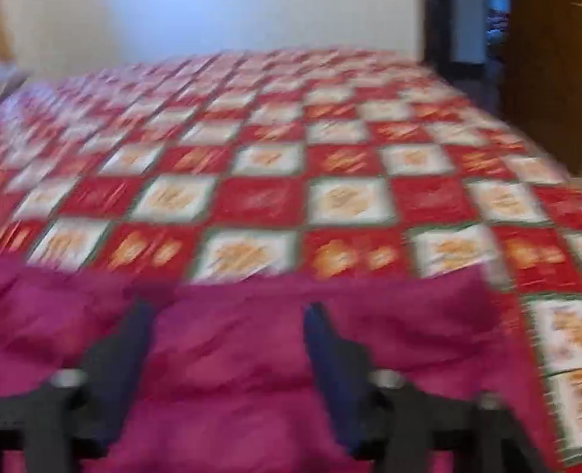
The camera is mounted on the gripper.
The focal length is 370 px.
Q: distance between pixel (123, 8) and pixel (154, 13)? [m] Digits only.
0.199
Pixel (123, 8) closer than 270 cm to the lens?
yep
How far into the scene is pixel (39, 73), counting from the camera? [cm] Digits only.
177.0
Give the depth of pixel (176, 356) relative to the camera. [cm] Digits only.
21.2
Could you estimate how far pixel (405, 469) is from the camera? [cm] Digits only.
5.2
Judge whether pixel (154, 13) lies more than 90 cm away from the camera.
yep
